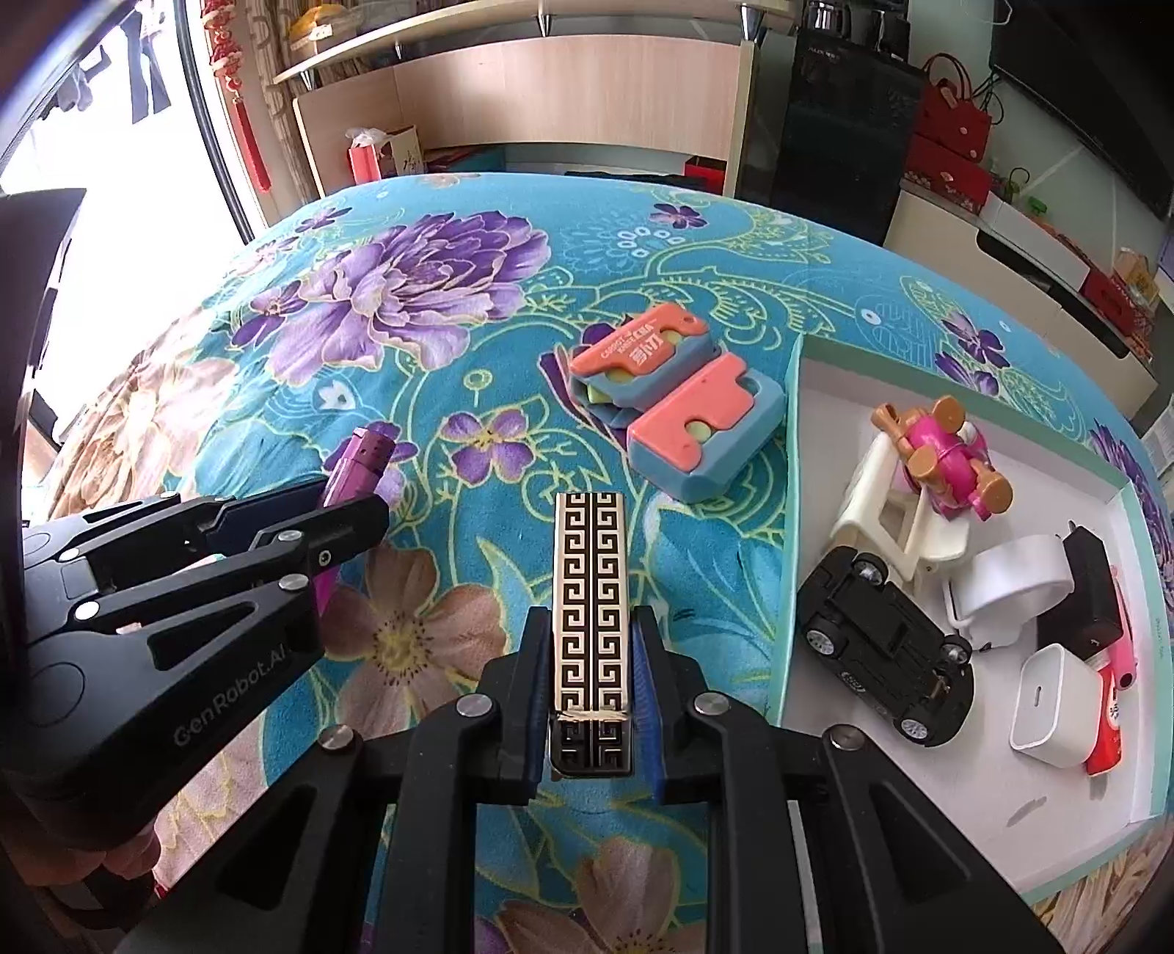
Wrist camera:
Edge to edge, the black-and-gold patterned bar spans 0.8 inches.
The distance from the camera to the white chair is 4.9 inches.
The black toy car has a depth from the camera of 4.1 inches.
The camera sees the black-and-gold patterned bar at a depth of 4.5 inches.
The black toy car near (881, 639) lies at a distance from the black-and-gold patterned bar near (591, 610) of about 3.3 inches.
